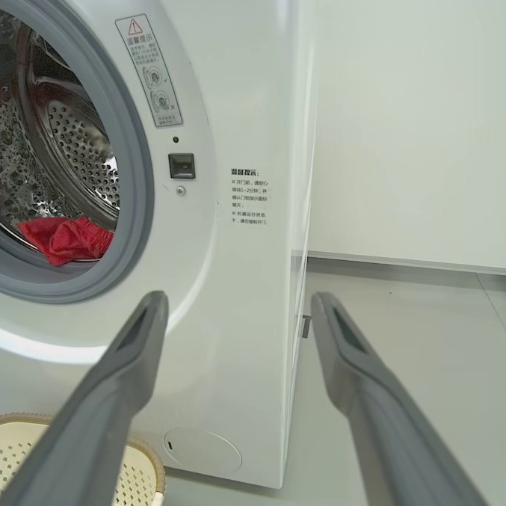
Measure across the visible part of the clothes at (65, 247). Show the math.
Real span ≈ 6.0 cm
Edges: (65, 217), (65, 264)
Span in the image = 264 - 217 = 47 px
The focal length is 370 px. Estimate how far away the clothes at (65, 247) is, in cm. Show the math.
Depth = focal length · real span / span in the image = 370 · 6.0 / 47 = 47.2 cm
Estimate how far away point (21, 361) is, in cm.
45.9
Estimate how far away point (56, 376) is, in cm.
45.8
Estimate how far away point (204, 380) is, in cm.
39.9
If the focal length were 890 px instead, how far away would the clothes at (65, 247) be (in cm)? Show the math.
Depth = focal length · real span / span in the image = 890 · 6.0 / 47 = 113.6 cm
